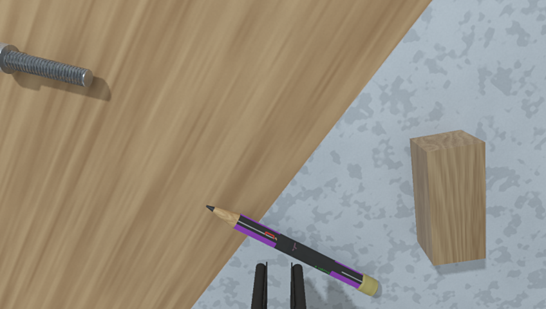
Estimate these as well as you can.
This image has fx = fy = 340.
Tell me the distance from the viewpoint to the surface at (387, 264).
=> Somewhere near 178 mm.
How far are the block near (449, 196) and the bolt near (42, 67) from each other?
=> Approximately 178 mm.
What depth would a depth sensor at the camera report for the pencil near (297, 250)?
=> Roughly 167 mm.
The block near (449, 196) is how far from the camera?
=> It's about 143 mm away.
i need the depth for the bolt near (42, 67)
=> It's 143 mm away.
